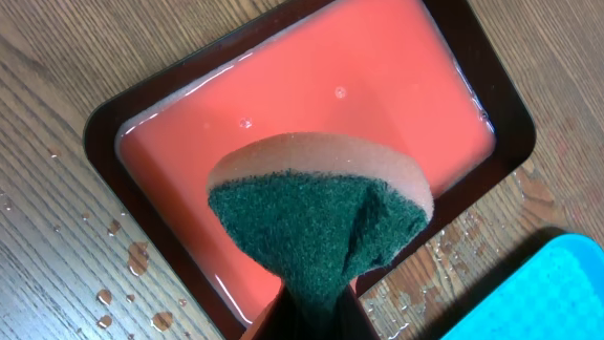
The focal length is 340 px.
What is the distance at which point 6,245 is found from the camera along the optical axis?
21.8 centimetres

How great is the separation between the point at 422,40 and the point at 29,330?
0.344m

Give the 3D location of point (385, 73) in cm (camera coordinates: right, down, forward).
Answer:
(6.6, -7.6, 26.7)

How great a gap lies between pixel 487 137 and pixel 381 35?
0.125 metres

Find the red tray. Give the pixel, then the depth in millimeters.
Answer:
(295, 88), 251 millimeters

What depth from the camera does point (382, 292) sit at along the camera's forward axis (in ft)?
0.884

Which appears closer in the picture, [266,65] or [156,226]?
[156,226]

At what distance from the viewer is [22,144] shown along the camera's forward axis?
0.726ft

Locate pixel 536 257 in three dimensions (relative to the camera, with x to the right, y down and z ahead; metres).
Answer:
(0.206, 0.077, 0.287)

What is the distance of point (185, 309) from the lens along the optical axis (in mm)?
238

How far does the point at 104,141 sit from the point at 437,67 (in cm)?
24.9

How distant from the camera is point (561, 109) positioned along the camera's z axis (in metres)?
0.312

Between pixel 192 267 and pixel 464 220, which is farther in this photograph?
pixel 464 220

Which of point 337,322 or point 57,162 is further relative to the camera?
point 57,162

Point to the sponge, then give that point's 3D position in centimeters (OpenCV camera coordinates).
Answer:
[315, 230], at (0.3, 1.3, 7.4)

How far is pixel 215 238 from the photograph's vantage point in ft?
0.779

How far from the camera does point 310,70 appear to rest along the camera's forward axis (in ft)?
0.833

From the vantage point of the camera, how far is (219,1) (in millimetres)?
249

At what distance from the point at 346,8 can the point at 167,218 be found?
20.1 cm
